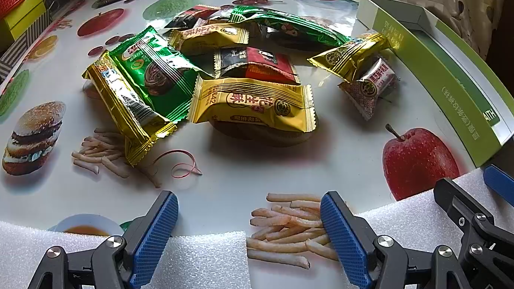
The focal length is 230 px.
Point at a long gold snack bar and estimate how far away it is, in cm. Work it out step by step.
Position in the image: (281, 106)
Edge pixels: (193, 98), (313, 108)
Size in pixels = √((313 - 193)² + (108 - 98)²) = 120 px
True size ≈ 7.9 cm
Depth = focal length × true size / size in pixels = 230 × 7.9 / 120 = 15.1 cm
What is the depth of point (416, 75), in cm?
18.6
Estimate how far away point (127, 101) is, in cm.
13.5
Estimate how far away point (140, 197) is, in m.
0.122
